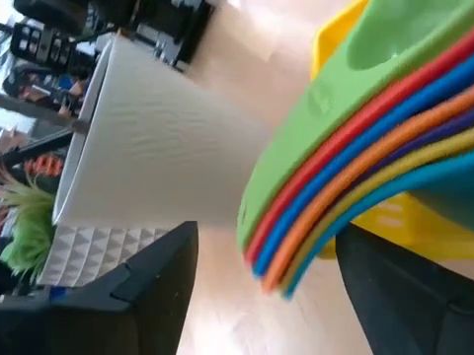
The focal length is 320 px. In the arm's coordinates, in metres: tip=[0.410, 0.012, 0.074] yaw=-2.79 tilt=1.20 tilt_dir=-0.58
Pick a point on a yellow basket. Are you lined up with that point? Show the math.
Yellow basket: pixel (400, 220)
Spot straight below the gripper: (415, 262)
Error right in the picture ≈ 0.004 m
Error up in the picture ≈ 0.017 m
Picture right, in the arm's axes = (cos(yaw), sin(yaw)) = (cos(-2.79), sin(-2.79)) = (-0.939, -0.344)
Picture up, in the arm's axes = (-sin(yaw), cos(yaw)) = (0.344, -0.939)
Move = error right · picture right + error up · picture up = 0.004 · (-0.939, -0.344) + 0.017 · (0.344, -0.939) = (0.002, -0.017) m
New position = tip + move = (0.410, 0.012) + (0.002, -0.017) = (0.412, -0.005) m
Distance to move = √(0.002² + (-0.017)²) = 0.017 m
Lined up (within 0.02 m)? 0.017 < 0.02, so yes
